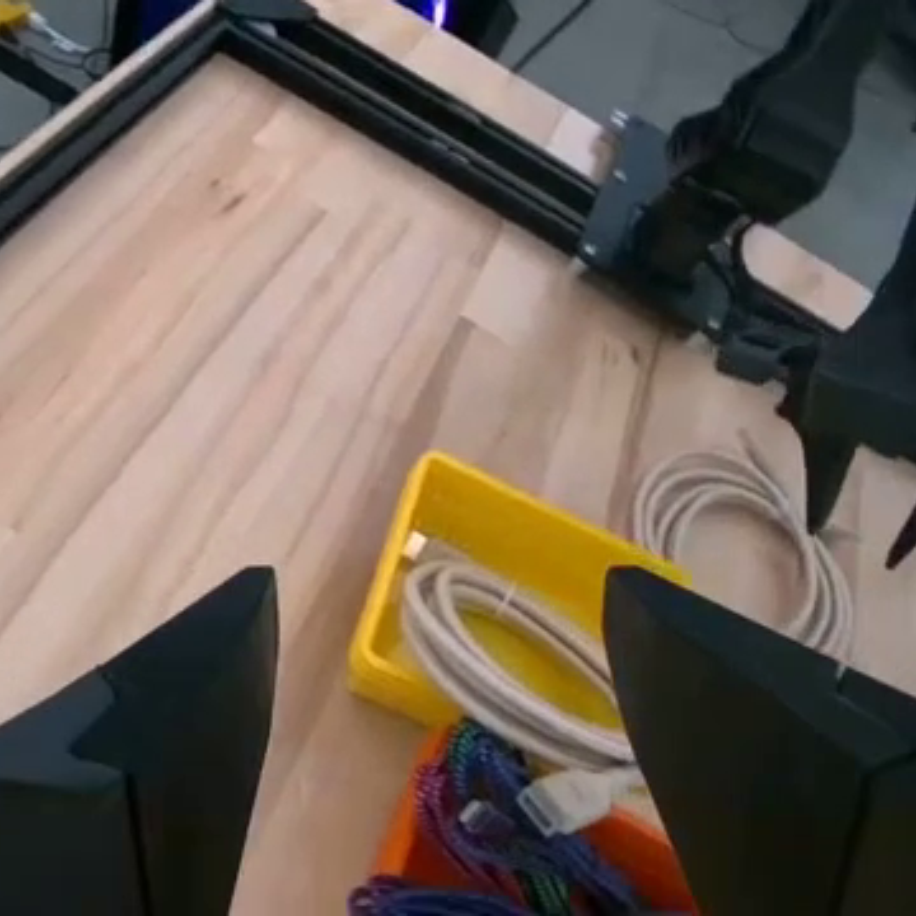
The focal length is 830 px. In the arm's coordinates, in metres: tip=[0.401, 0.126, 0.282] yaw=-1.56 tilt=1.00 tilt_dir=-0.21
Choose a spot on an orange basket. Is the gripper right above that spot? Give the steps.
Orange basket: pixel (634, 848)
Where the gripper would land: (176, 904)
Gap right in the picture ≈ 0.179 m
Gap up in the picture ≈ 0.019 m
Picture right, in the arm's axes = (cos(yaw), sin(yaw)) = (cos(-1.56), sin(-1.56)) = (0.011, -1.000)
Picture up, in the arm's axes = (-sin(yaw), cos(yaw)) = (1.000, 0.011)
Move = gap right × picture right + gap up × picture up = 0.179 × (0.011, -1.000) + 0.019 × (1.000, 0.011) = (0.021, -0.179) m
New position = tip + move = (0.401, 0.126) + (0.021, -0.179) = (0.422, -0.053) m
Distance to move = √(0.021² + (-0.179)²) = 0.180 m
Lined up (within 0.02 m)? 0.180 ≥ 0.02, so no
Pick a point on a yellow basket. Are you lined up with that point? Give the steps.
Yellow basket: pixel (555, 555)
Where the gripper would land: (176, 904)
Gap right in the picture ≈ 0.164 m
Gap up in the picture ≈ 0.158 m
Picture right, in the arm's axes = (cos(yaw), sin(yaw)) = (cos(-1.56), sin(-1.56)) = (0.011, -1.000)
Picture up, in the arm's axes = (-sin(yaw), cos(yaw)) = (1.000, 0.011)
Move = gap right × picture right + gap up × picture up = 0.164 × (0.011, -1.000) + 0.158 × (1.000, 0.011) = (0.160, -0.162) m
New position = tip + move = (0.401, 0.126) + (0.160, -0.162) = (0.561, -0.036) m
Distance to move = √(0.160² + (-0.162)²) = 0.228 m
Lined up (within 0.02 m)? 0.228 ≥ 0.02, so no
